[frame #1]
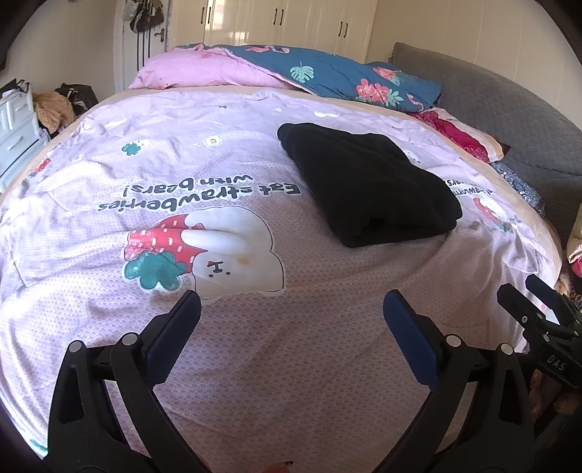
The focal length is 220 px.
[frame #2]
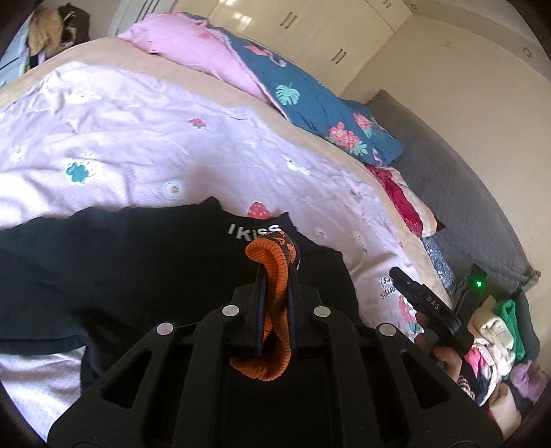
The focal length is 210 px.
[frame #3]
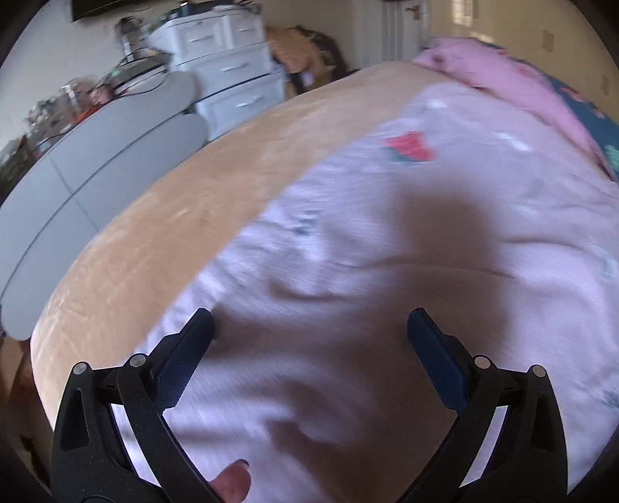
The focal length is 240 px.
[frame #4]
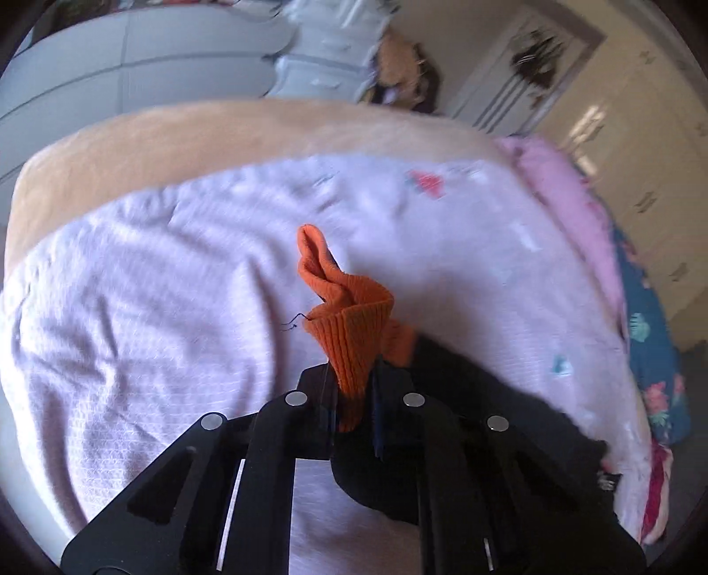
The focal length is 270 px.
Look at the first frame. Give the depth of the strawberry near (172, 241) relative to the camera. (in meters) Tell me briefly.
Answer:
Depth: 0.195 metres.
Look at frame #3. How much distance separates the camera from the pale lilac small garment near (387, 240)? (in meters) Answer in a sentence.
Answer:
It's roughly 0.140 metres from the lens.
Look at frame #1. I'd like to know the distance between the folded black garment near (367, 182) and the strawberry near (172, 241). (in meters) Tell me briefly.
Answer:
0.203 metres or so.
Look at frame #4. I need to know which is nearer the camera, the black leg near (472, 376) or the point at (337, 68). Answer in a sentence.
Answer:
The black leg near (472, 376) is in front.
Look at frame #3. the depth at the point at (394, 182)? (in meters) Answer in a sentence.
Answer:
The depth is 0.177 metres.
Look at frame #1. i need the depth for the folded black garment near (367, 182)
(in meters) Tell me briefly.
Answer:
Approximately 0.216 metres.
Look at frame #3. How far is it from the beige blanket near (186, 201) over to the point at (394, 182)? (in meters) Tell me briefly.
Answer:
approx 0.195 metres
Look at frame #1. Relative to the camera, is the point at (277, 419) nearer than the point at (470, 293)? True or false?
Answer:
True
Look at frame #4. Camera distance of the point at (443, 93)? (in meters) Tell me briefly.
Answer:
2.340 metres from the camera.
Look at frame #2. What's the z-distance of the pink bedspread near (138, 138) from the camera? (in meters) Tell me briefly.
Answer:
Looks like 0.291 metres.
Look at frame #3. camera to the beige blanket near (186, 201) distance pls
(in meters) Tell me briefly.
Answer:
0.214 metres or so.
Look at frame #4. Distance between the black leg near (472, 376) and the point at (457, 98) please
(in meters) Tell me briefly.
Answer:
Roughly 3.398 metres in a straight line.
